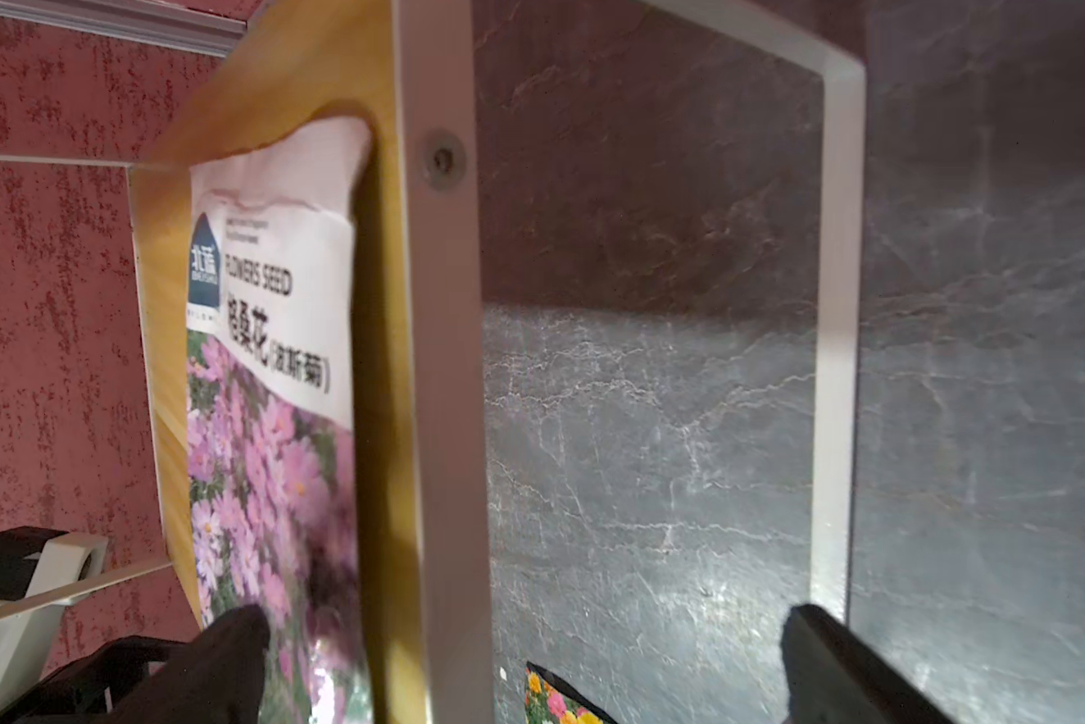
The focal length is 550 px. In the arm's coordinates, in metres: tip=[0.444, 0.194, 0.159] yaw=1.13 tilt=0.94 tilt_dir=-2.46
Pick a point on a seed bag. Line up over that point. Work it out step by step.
Seed bag: pixel (270, 404)
Going straight down, the gripper lands at: (518, 642)
Error right in the image ≈ -0.044 m
Error up in the image ≈ 0.035 m
Image right, in the arm's axes = (cos(yaw), sin(yaw)) = (cos(1.13), sin(1.13)) = (0.427, 0.904)
Image up, in the arm's axes = (-sin(yaw), cos(yaw)) = (-0.904, 0.427)
Move = error right × image right + error up × image up = -0.044 × (0.427, 0.904) + 0.035 × (-0.904, 0.427) = (-0.050, -0.025) m
Goal = tip + move = (0.444, 0.194) + (-0.050, -0.025) = (0.394, 0.169) m
Length of the move = √((-0.050)² + (-0.025)²) = 0.056 m
Already lined up (within 0.02 m)? 0.056 ≥ 0.02, so no
